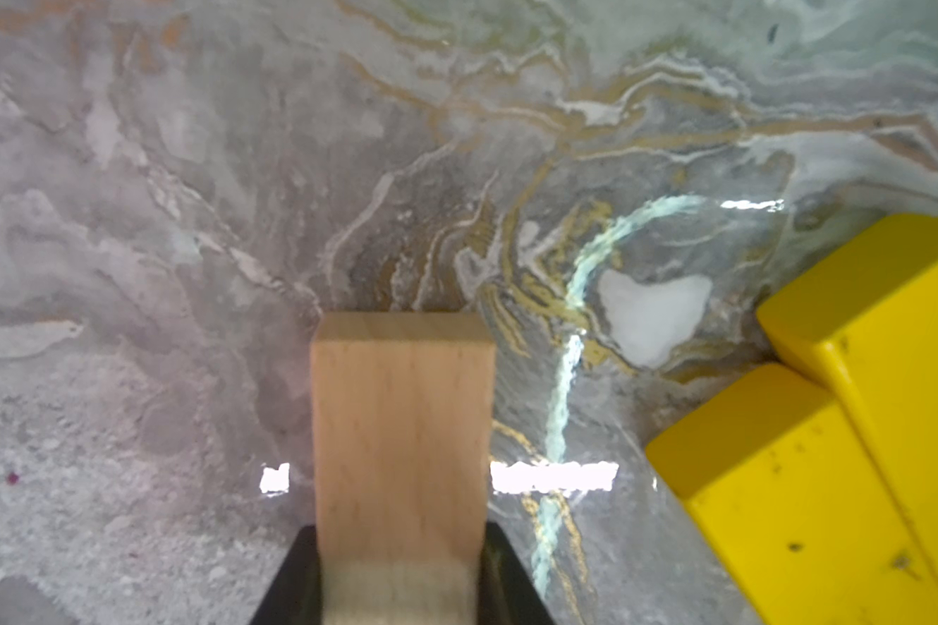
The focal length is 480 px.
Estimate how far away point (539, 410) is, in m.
0.093
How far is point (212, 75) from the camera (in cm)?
7.7
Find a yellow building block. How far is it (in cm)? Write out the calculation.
Position in the image: (766, 465)
Opposite edges: (762, 618), (901, 521)
Span in the image = √((901 - 762)² + (618 - 521)²) = 169 px
True span ≈ 3.0 cm
Depth = focal length × true span / span in the image = 480 × 3.0 / 169 = 8.5 cm
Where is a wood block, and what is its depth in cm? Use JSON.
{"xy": [403, 370], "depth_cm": 7.4}
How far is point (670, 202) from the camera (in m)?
0.084
